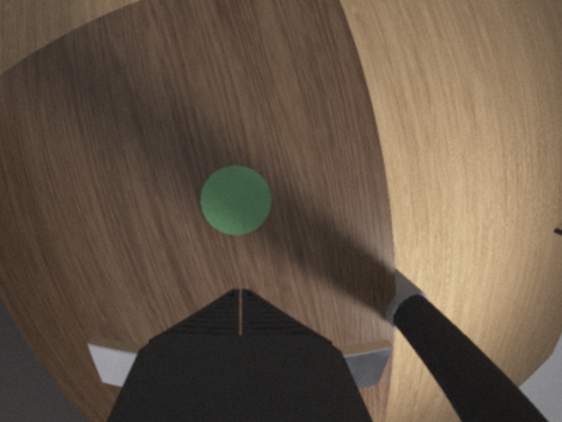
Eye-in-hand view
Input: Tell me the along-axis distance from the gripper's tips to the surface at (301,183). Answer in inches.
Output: Roughly 9.9 inches
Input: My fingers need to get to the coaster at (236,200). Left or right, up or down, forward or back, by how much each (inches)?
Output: Left: 0.3 inches; up: 0.0 inches; forward: 9.7 inches
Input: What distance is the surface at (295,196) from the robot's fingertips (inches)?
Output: Roughly 10.4 inches
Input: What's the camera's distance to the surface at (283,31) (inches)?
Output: Roughly 13.8 inches
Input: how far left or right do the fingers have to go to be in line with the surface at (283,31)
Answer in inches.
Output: Right: 2.4 inches
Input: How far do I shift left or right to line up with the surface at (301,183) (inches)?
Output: Right: 3.4 inches
